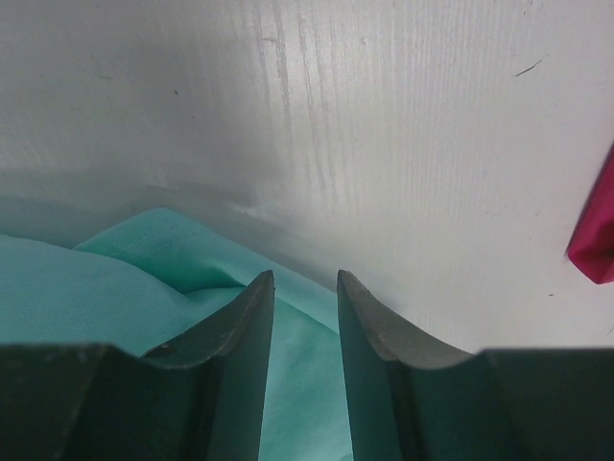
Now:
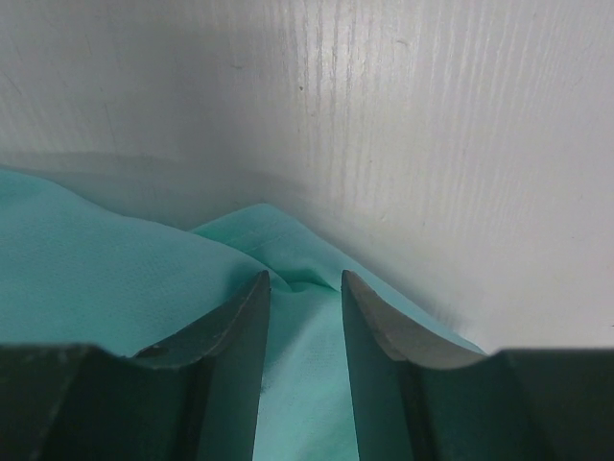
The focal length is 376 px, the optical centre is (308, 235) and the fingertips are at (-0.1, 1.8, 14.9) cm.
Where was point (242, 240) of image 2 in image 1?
[133, 248]
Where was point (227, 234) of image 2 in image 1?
[117, 244]
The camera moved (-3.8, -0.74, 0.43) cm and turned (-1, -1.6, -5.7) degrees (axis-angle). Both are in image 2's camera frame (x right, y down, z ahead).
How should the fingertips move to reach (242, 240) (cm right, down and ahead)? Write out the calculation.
Same point in image 1: (133, 248)
Lens distortion: small
Corrected for the turn = (133, 248) rotated by (1, 1.6, 5.7) degrees = (146, 225)
Disparity in x = 146 - 242 = -96 px
Pixels from centre = 146 - 308 = -162 px
Depth = (focal length * move right - pixels from centre * move ahead) / disparity = (376 * (-3.8) - (-162) * 0.43) / (-96) = (-1428.8 - (-69.66)) / (-96) = -1359.14 / (-96) = 14.2 cm
Right of the camera = (x - centre x) * depth / focal length = (242 - 308) * 14.2 / 376 = -2.5 cm
Down from the camera = (y - centre y) * depth / focal length = (240 - 235) * 14.2 / 376 = 0.2 cm
From the fingertips = (right, down, depth) - fingertips = (-2.5, 0.2, 14.2) - (-0.1, 1.8, 14.9) = (-2.4, -1.6, -0.7) cm
Between the fingers? maybe
